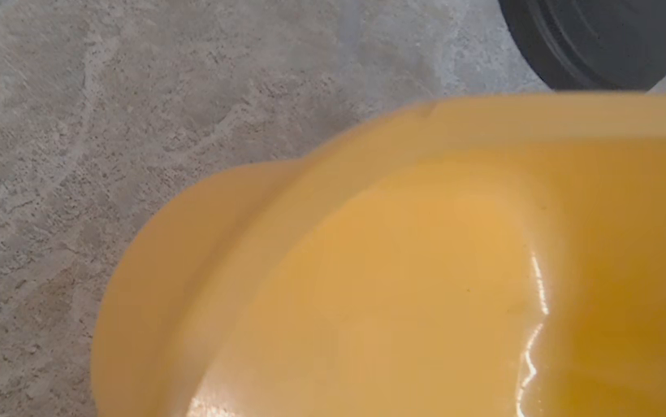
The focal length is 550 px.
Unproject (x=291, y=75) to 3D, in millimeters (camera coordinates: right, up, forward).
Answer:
(-16, 44, 203)

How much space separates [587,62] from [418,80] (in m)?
0.076

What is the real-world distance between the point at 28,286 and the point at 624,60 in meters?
0.260

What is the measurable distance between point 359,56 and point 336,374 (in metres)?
0.113

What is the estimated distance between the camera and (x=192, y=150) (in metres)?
0.175

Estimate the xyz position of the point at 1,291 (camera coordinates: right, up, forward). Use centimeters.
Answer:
(-9.0, -2.2, 13.2)

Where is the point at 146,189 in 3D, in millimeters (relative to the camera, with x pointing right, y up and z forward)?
(-57, 6, 164)

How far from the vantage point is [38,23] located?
0.148 meters

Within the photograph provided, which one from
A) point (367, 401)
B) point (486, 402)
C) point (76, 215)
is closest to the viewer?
point (76, 215)

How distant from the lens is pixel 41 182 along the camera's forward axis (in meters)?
0.143

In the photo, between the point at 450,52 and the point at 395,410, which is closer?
the point at 395,410

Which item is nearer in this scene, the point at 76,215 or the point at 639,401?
the point at 76,215

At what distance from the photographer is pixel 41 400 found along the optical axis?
0.136 metres

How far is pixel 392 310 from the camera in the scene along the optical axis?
179mm

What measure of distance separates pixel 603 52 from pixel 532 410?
14.6 centimetres

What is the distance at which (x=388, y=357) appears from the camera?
18.0 cm

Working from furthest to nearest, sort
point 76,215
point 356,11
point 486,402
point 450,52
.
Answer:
point 450,52 > point 356,11 > point 486,402 > point 76,215

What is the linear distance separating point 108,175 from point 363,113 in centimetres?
10.2

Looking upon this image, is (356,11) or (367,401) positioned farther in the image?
(356,11)

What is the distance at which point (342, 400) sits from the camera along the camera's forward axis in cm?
17.2

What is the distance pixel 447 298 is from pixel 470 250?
15 millimetres

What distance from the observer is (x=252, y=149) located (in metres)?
0.190

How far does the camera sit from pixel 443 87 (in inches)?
9.75
